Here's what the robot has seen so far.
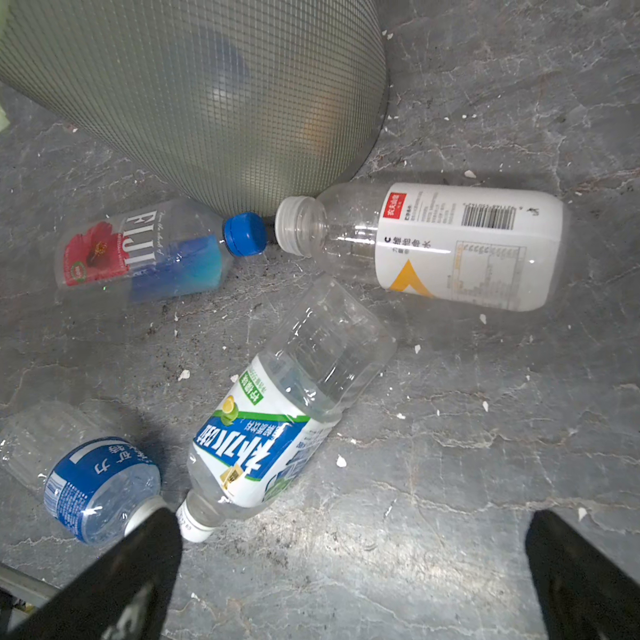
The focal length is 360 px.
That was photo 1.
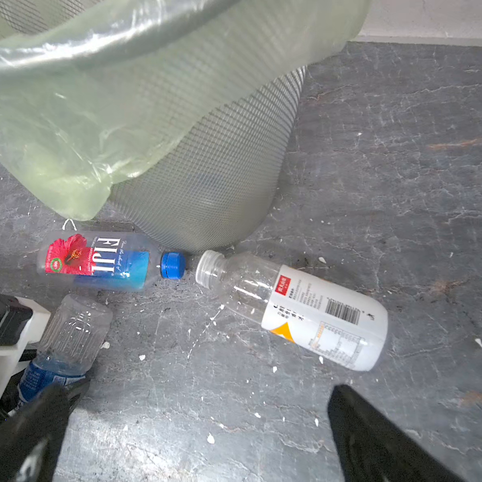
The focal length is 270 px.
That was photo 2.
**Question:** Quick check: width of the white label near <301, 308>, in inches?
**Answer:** 2.4

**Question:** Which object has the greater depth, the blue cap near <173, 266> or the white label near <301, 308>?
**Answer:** blue cap

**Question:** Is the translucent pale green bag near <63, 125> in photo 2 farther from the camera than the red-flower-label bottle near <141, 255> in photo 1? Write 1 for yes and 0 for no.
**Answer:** 0

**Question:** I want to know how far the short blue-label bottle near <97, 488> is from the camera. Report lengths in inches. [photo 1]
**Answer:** 10.2

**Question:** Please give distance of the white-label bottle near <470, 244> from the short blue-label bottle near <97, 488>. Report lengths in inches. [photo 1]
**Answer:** 11.8

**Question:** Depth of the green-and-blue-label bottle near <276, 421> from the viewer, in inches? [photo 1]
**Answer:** 8.7

